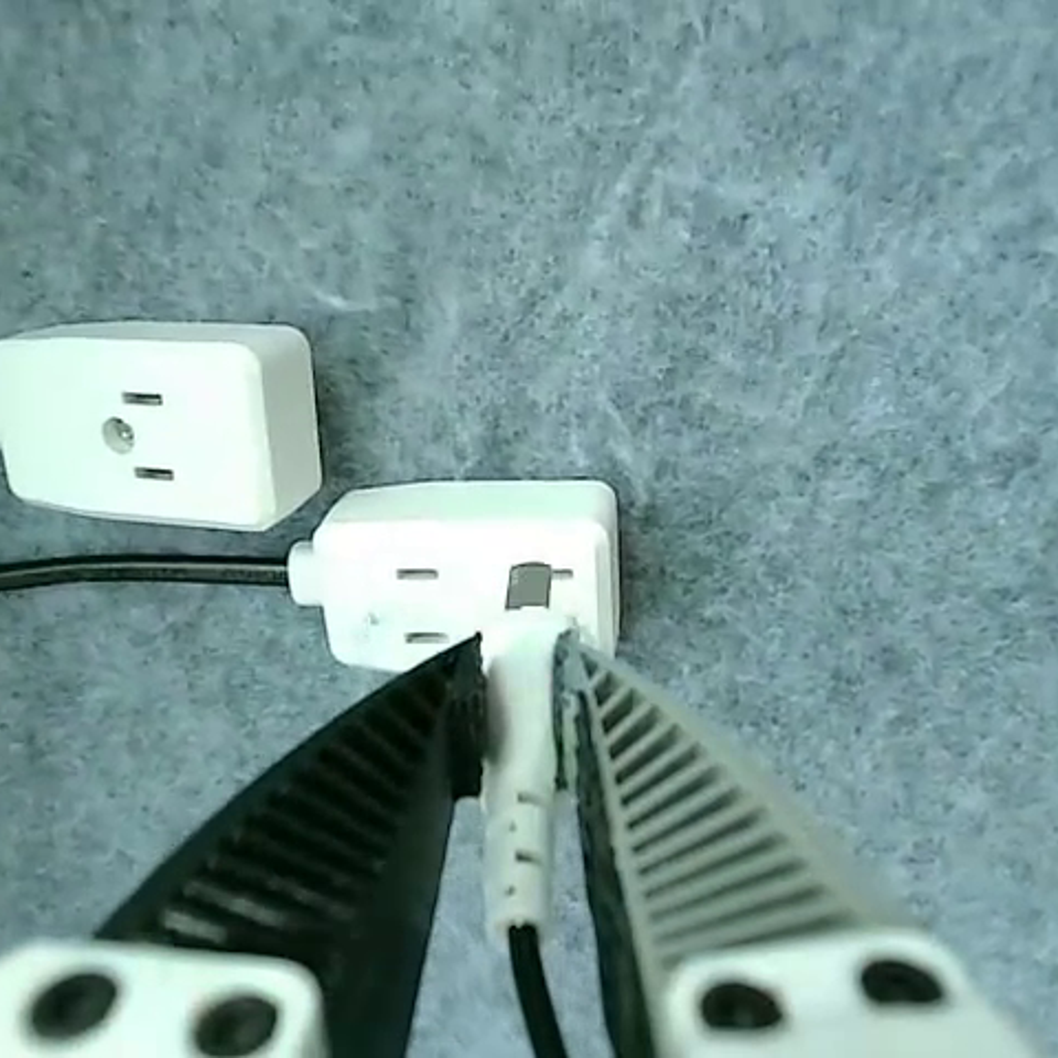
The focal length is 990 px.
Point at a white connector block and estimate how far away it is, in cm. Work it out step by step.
Pixel: (408, 563)
Edge pixels: (292, 582), (618, 567)
Span in the image = sqrt((618 - 292)^2 + (582 - 567)^2) = 326 px
Physical span: about 5.7 cm
Distance = focal length * physical span / span in the image = 990 * 5.7 / 326 = 17.3 cm
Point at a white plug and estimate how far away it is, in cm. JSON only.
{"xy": [179, 424], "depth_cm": 15.3}
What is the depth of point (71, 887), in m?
0.22
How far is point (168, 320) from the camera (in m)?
0.17
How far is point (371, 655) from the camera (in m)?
0.17
